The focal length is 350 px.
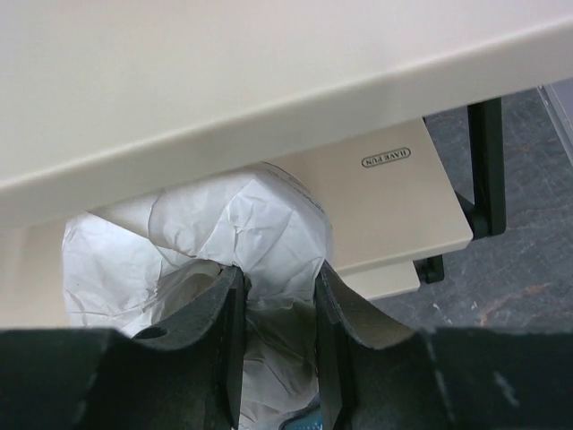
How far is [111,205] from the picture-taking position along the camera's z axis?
12.5cm

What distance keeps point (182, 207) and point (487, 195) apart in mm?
236

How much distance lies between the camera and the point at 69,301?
0.136 metres

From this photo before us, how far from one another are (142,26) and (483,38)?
0.317ft

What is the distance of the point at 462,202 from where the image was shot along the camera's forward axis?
0.929 ft

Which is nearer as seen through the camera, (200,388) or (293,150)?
(200,388)

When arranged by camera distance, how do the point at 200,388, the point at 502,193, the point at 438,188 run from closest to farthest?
the point at 200,388
the point at 502,193
the point at 438,188

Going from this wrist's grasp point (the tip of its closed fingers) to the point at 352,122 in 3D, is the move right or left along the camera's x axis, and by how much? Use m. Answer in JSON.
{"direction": "right", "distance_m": 0.020}

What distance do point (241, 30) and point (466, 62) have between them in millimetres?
60

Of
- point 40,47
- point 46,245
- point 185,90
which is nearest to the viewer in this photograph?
point 185,90

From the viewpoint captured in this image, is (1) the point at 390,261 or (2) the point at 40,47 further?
(1) the point at 390,261

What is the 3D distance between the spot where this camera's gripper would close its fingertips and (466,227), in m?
0.183

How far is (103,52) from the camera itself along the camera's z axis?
0.351 ft

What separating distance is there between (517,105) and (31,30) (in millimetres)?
635

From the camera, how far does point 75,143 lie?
0.094 m

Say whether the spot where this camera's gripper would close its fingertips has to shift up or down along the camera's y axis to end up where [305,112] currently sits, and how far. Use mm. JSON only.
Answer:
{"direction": "up", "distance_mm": 47}

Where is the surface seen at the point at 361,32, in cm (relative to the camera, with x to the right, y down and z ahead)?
(2.0, -4.7, 8.9)

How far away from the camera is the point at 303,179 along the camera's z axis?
12.20 inches

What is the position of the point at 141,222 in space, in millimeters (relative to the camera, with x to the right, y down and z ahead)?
(-51, 2, 125)

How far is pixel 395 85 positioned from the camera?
0.087 m

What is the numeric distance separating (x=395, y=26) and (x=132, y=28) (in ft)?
0.261

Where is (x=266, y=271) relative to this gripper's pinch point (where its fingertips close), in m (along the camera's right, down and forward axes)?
(-0.005, 0.000, -0.022)

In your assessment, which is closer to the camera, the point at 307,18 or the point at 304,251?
the point at 307,18

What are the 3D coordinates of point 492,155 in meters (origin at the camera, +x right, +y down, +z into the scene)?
(0.150, -0.043, 0.250)

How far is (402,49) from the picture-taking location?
0.085m

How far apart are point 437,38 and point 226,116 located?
0.055 m

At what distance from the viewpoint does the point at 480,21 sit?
8.3cm
